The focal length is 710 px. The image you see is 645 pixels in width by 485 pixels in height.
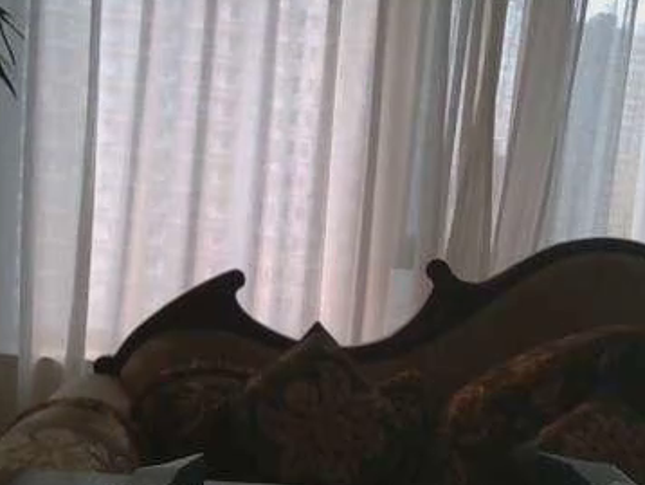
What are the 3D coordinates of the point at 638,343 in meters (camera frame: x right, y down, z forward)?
(0.790, 0.252, 1.742)

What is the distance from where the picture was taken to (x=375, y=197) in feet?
8.399

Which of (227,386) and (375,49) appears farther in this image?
(375,49)

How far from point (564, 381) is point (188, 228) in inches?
54.33

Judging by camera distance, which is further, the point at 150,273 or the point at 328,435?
the point at 150,273

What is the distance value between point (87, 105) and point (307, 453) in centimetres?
152.0

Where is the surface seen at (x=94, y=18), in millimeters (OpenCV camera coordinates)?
(-756, -738, 2440)

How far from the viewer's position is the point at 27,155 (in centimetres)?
244.4

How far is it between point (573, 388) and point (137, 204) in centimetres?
155.2

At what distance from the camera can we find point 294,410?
61.32 inches

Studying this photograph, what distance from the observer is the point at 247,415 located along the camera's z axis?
1.556m

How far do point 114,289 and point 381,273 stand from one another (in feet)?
3.090

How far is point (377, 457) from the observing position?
154.1 centimetres

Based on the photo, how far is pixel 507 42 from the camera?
2.604 meters

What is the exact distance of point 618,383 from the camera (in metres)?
1.704

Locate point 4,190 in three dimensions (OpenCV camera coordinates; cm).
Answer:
(-108.1, -17.5, 245.3)

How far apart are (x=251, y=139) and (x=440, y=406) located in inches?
47.25

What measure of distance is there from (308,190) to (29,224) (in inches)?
37.89

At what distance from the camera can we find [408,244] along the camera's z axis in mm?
2581

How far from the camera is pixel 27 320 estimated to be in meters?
2.447
